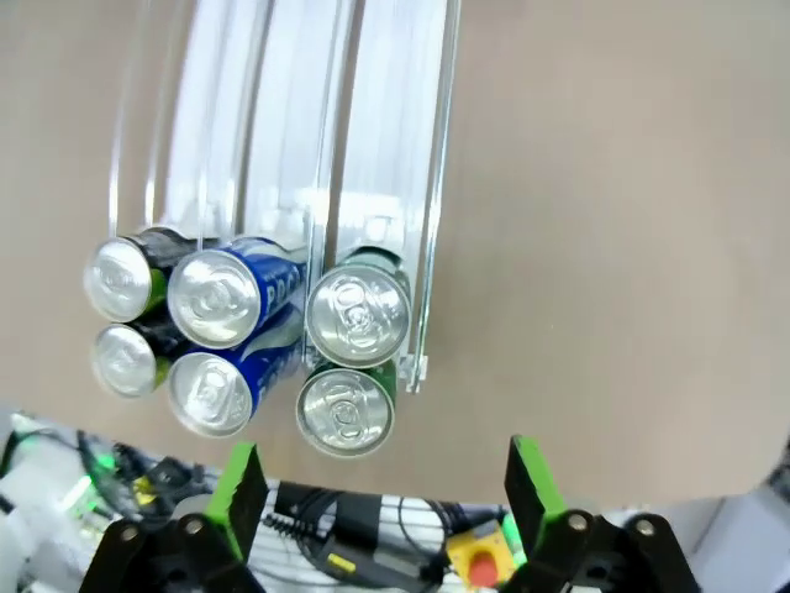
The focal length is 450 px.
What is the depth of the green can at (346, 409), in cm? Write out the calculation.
Physical span ≈ 5.0 cm
Edge pixels: (296, 409), (394, 409)
Apparent span = 394 - 296 = 98 px
Depth = focal length * physical span / apparent span = 450 * 5.0 / 98 = 23.0 cm
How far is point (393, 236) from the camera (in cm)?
34.0
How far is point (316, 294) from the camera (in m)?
0.210
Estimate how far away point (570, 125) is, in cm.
32.1
